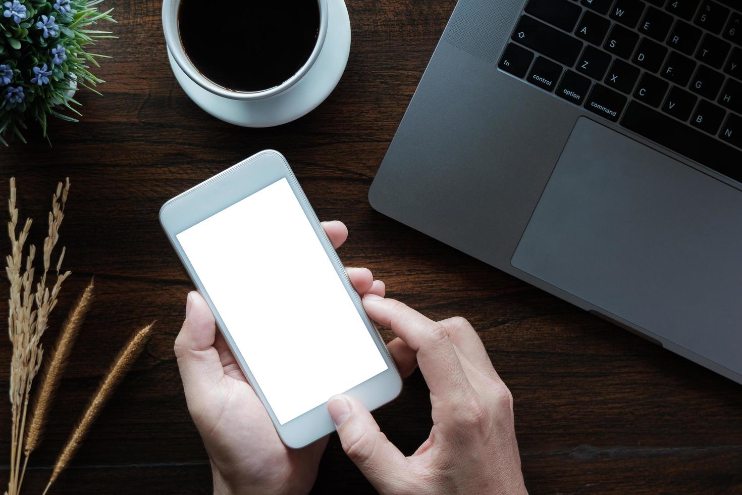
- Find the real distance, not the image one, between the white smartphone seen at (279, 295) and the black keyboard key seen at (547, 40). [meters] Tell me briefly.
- 0.199 metres
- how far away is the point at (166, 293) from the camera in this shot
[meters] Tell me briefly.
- About 0.394 metres.
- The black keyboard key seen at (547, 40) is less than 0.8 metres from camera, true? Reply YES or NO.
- YES.
